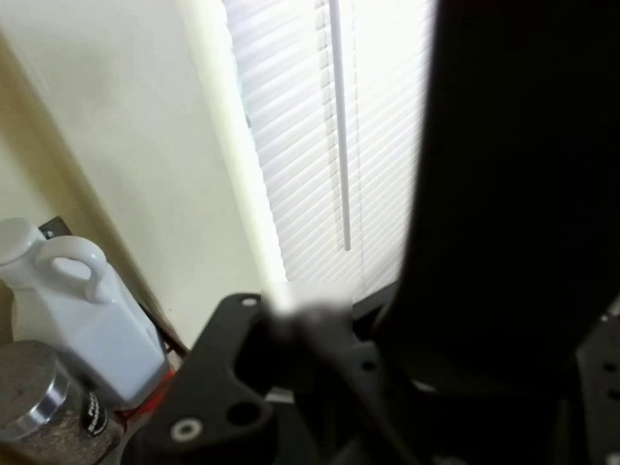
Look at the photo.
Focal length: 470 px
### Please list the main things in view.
Window blinds, wall, jug, jar, black gripper parts

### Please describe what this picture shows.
Black mechanical parts fill much of the foreground, with a bright window covered by white blinds behind them and a white handled jug beside a glass jar at the lower left.

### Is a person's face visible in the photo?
No, none is visible.

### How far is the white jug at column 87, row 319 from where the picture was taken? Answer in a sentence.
The estimated depth of the white jug at column 87, row 319 from the camera is 0.250 meters.

